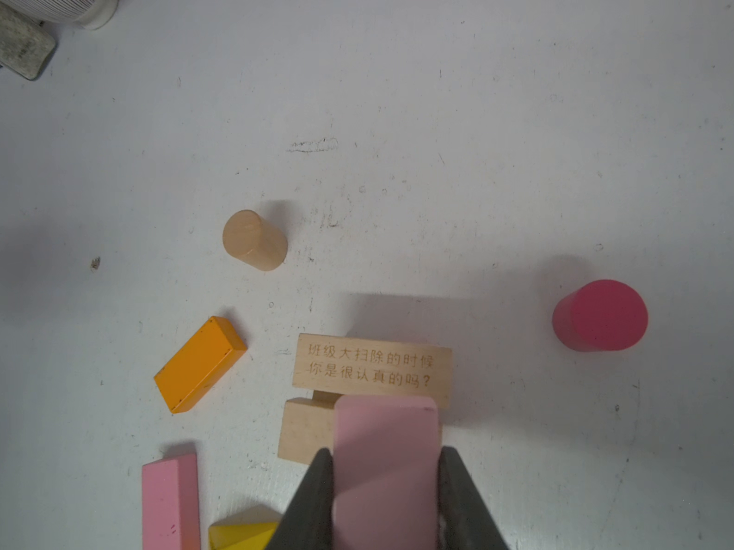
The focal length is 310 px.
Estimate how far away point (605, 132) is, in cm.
17.6
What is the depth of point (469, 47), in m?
0.207
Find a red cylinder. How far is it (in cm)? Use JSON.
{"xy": [599, 318], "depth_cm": 13.4}
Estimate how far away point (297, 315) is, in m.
0.201
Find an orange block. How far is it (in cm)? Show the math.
Location: (214, 349)
Endpoints: (181, 348), (216, 382)
Apparent size = √((216 - 181)² + (382 - 348)²) = 49 px
Actual size ≈ 3.1 cm
Depth = focal length · actual size / apparent size = 310 · 3.1 / 49 = 19.6 cm
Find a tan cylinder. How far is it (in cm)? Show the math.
Location: (254, 241)
Endpoints: (241, 260), (268, 222)
Apparent size = √((268 - 241)² + (260 - 222)²) = 47 px
Actual size ≈ 2.8 cm
Depth = focal length · actual size / apparent size = 310 · 2.8 / 47 = 18.5 cm
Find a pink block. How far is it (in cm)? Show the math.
Location: (170, 507)
Endpoints: (142, 504), (198, 503)
Apparent size = √((198 - 142)² + (504 - 503)²) = 56 px
Actual size ≈ 3.3 cm
Depth = focal length · actual size / apparent size = 310 · 3.3 / 56 = 18.3 cm
